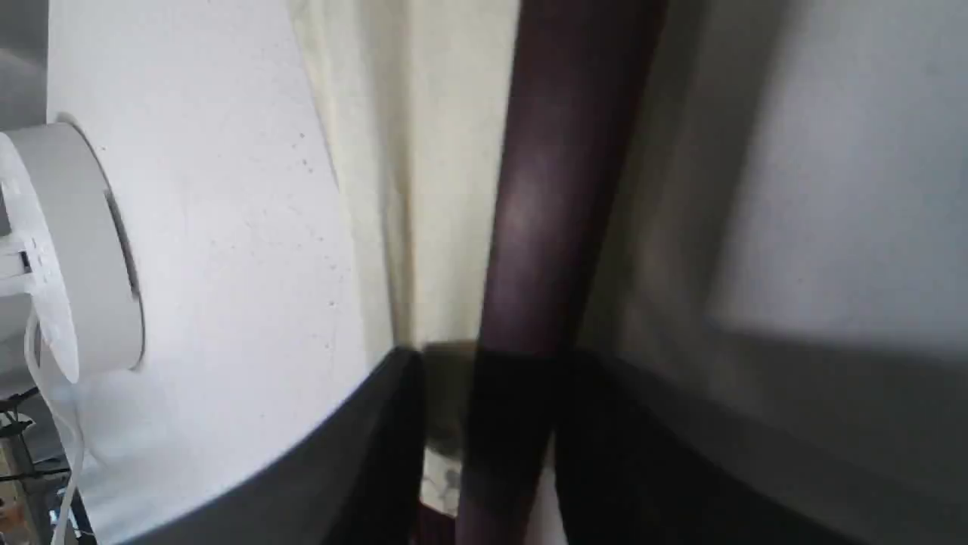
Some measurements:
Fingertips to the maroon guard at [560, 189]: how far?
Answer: around 5.2 centimetres
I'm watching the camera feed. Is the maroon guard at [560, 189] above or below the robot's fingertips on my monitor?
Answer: above
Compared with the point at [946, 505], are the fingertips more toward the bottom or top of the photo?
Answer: top
